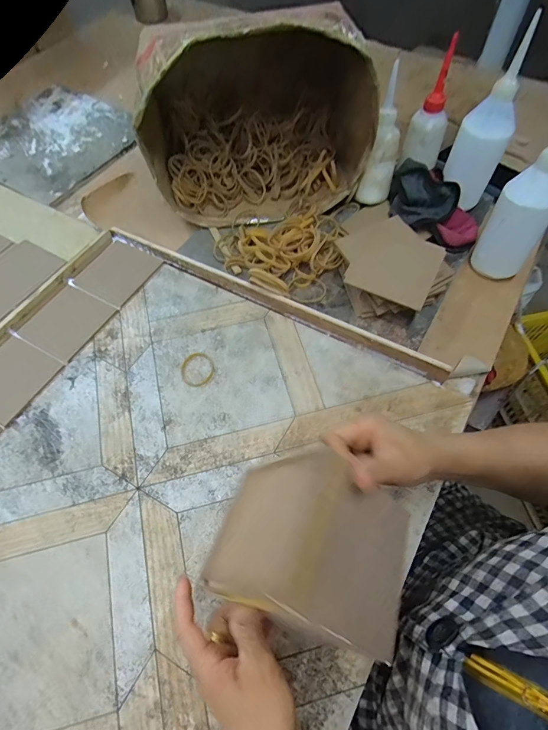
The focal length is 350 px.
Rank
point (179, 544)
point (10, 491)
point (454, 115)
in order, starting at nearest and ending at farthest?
point (179, 544)
point (10, 491)
point (454, 115)

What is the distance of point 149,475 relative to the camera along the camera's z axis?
0.39 metres

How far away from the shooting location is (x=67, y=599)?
0.32 m

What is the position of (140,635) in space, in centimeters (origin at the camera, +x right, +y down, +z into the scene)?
(-13.0, 26.7, 30.1)

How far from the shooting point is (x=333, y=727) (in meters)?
0.26

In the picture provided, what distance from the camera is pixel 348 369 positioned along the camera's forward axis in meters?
0.46

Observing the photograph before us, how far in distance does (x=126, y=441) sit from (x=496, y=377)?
2.443 feet

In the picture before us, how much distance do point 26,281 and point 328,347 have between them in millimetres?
471

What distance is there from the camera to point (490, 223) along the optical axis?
51.7 cm

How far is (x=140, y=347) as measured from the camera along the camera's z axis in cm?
48.9

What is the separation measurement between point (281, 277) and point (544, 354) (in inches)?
42.10

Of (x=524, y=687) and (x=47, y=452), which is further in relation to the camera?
(x=47, y=452)

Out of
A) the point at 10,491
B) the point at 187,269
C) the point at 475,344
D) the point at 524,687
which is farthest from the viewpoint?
the point at 187,269

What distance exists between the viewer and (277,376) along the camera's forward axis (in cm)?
45.9

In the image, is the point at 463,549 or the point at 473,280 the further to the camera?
the point at 473,280

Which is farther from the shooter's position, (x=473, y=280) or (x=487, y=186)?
(x=487, y=186)

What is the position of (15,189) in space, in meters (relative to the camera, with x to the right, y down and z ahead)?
(-0.456, -0.294, 0.676)

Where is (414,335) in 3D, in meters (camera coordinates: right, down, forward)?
(0.191, -0.031, 0.487)

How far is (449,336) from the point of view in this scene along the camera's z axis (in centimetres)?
51.4

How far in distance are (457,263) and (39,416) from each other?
617mm

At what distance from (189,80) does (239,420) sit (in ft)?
1.83

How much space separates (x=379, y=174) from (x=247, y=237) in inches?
8.60

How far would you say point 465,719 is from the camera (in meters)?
0.15
